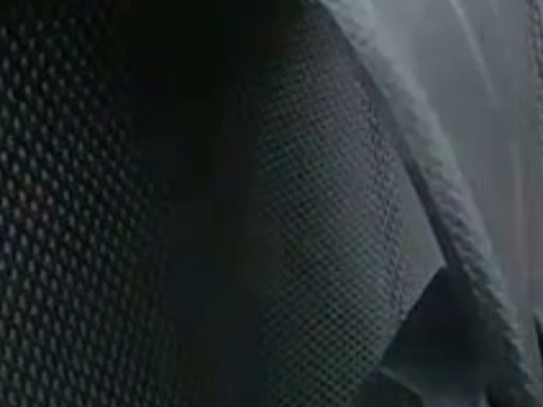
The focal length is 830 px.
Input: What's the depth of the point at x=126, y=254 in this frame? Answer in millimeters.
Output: Depth: 138 mm.
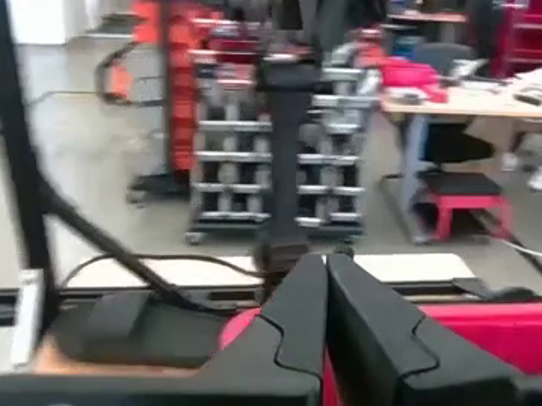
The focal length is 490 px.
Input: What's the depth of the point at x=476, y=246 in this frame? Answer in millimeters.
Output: Depth: 2513 mm.
